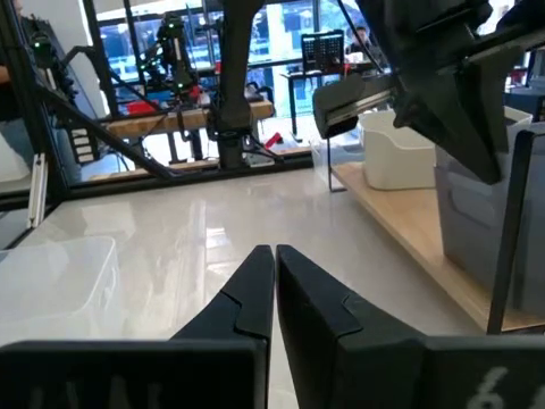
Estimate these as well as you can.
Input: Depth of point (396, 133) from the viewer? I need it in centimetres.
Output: 50.5 cm.
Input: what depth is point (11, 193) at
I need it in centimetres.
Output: 75.3 cm.
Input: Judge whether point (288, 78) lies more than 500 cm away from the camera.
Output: No.
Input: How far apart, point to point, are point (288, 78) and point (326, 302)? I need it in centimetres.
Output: 372.9 cm.
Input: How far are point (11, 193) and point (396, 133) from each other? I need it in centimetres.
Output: 76.5 cm.
